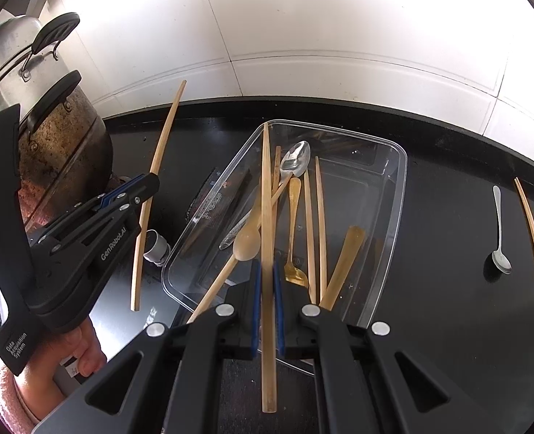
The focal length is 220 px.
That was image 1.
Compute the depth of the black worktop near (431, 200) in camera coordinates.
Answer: 236mm
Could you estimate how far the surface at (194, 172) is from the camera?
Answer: 360mm
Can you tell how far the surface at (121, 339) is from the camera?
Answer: 254mm
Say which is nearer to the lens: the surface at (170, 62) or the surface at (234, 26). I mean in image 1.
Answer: The surface at (234, 26)
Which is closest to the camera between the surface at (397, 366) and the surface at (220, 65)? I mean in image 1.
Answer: The surface at (397, 366)
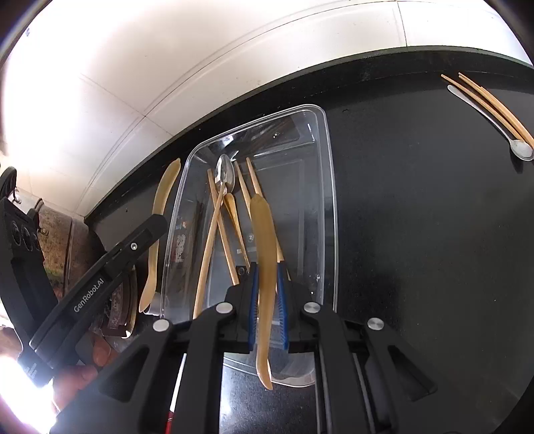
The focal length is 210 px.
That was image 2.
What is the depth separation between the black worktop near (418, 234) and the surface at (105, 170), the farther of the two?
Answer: 305mm
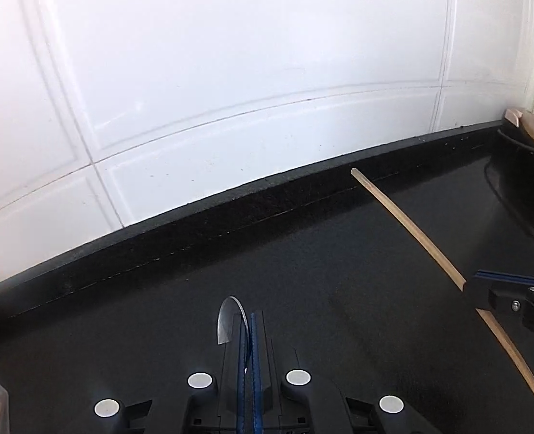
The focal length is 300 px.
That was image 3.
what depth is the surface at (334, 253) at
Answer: 313mm
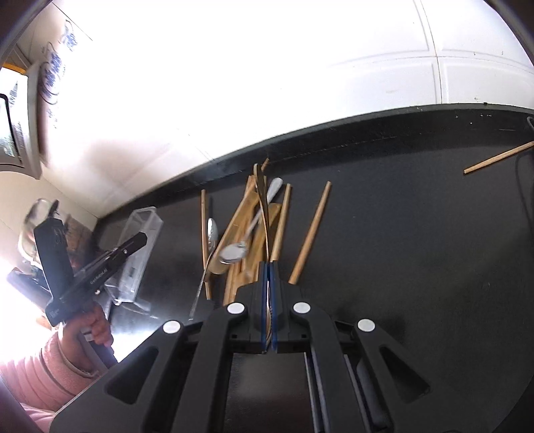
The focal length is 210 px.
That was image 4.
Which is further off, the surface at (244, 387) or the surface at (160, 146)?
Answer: The surface at (160, 146)
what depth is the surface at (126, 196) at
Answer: 697mm
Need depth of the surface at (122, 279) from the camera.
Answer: 510mm
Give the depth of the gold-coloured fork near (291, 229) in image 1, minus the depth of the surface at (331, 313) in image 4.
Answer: 69mm
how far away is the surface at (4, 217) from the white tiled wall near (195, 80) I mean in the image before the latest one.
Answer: 243mm
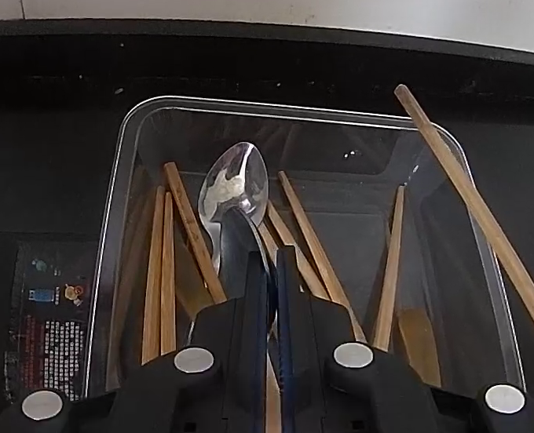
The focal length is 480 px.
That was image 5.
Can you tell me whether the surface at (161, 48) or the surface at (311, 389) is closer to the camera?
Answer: The surface at (311, 389)
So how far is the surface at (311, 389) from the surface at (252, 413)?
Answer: 11mm
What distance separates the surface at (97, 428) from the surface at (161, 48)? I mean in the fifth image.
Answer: 324mm
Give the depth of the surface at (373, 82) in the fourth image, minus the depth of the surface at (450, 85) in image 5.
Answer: -213mm
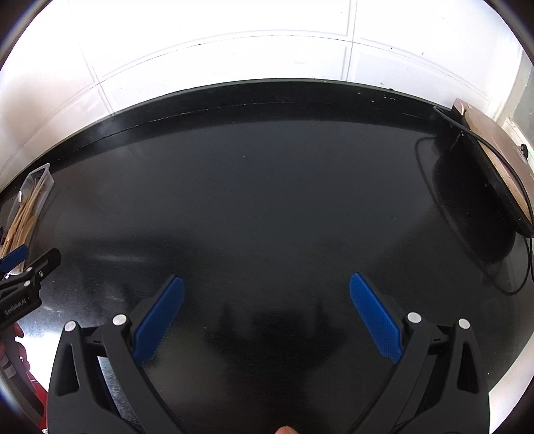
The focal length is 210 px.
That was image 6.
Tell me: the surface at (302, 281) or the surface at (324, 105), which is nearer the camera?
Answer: The surface at (302, 281)
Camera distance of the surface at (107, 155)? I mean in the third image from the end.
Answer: 472mm
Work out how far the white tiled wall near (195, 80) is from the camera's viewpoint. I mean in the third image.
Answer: 263mm
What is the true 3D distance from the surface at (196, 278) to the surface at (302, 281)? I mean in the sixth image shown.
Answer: 97mm
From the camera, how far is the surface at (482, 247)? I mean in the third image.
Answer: 328mm
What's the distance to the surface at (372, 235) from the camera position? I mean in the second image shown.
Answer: 176mm
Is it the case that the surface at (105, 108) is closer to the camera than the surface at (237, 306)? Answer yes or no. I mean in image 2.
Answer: No
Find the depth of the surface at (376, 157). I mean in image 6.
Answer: 250mm
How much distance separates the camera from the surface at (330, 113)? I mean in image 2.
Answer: 243mm
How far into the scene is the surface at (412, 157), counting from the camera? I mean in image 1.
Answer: 279mm
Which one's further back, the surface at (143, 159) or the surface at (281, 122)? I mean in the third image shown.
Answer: The surface at (281, 122)
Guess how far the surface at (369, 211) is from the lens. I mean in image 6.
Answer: 207mm
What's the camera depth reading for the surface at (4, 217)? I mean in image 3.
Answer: 222mm
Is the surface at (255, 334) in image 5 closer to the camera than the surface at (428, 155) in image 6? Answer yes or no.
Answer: Yes
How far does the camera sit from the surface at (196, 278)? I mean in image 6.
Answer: 179mm
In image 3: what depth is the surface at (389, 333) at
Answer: 237mm
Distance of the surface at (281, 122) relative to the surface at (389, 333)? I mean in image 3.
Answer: 249mm
